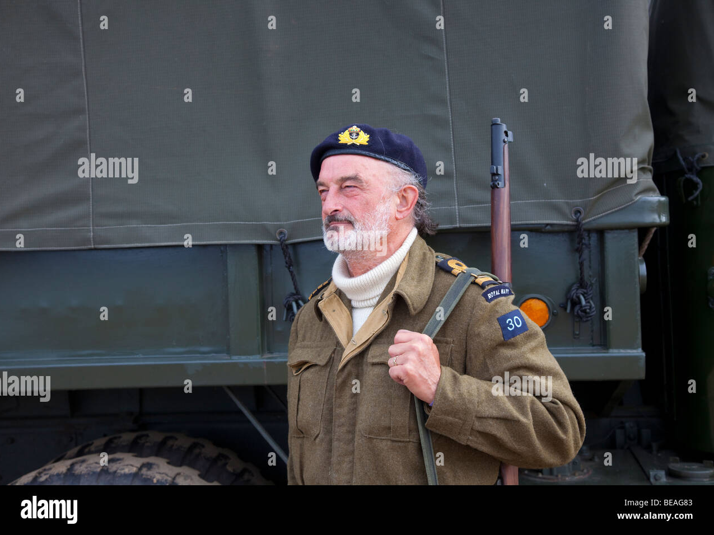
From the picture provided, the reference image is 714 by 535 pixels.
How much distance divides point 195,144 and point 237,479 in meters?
1.41

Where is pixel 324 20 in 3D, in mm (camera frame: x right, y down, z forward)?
(-126, -961, 2269)

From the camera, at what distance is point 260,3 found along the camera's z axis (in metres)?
2.29

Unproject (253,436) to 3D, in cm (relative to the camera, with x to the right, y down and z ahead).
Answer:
(-50, 83, 285)

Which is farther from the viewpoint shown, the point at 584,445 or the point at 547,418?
the point at 584,445

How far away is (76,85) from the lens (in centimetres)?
233

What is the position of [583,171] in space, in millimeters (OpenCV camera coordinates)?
(856, -362, 2200)

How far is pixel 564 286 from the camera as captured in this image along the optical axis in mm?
2260

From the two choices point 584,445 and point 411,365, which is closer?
point 411,365

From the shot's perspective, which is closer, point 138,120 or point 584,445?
point 138,120

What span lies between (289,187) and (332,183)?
0.74 m

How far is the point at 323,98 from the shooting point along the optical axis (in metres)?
2.29

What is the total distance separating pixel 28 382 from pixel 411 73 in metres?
1.95

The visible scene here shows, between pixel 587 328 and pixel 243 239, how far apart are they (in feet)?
4.54

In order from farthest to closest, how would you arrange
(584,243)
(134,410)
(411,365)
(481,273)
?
(134,410), (584,243), (481,273), (411,365)

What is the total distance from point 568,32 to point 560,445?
156 centimetres

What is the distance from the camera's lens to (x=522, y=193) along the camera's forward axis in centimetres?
224

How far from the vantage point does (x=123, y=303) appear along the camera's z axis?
2351 mm

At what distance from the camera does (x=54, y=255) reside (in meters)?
2.37

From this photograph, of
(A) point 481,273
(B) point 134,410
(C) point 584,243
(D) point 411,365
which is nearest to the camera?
(D) point 411,365

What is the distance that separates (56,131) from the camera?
2.34 meters

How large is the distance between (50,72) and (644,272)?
2475 millimetres

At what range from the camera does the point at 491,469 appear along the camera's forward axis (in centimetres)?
147
